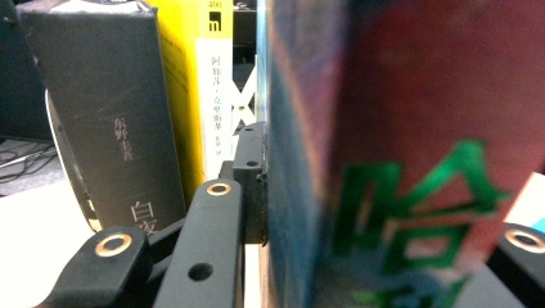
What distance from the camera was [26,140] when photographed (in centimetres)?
145.0

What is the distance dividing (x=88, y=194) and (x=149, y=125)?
3.8 cm

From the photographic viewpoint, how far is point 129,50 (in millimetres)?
98

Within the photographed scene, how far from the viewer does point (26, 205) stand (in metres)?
0.31

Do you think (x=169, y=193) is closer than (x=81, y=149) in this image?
No

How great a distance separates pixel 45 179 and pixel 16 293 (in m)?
1.41

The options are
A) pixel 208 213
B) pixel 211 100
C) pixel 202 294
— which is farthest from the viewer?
pixel 211 100

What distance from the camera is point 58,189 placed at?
33.2cm

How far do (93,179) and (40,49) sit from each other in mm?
49

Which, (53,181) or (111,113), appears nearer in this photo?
(111,113)

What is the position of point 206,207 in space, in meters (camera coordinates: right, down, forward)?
(-0.017, 0.014, 0.072)

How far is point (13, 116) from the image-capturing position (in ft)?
4.50

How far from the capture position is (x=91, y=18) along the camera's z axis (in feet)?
0.29

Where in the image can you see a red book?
(413,128)

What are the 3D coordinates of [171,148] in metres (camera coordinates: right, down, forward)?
(-0.045, -0.003, 0.125)

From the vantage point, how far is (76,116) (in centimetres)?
9.8

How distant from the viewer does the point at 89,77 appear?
0.10m

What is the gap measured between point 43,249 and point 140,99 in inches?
9.82
